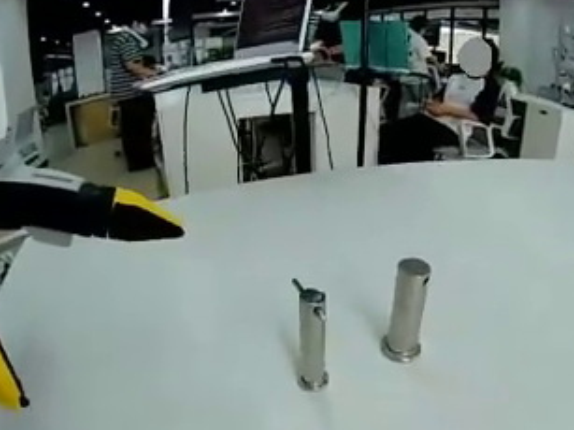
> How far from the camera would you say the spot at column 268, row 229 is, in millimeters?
418 millimeters
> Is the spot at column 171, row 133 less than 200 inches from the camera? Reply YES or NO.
YES
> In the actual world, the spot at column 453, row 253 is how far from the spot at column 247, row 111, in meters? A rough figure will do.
1.74 meters
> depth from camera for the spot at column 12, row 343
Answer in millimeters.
257 millimeters
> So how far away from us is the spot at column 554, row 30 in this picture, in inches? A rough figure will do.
164 inches
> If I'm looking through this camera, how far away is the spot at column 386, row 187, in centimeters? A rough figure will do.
53 centimeters
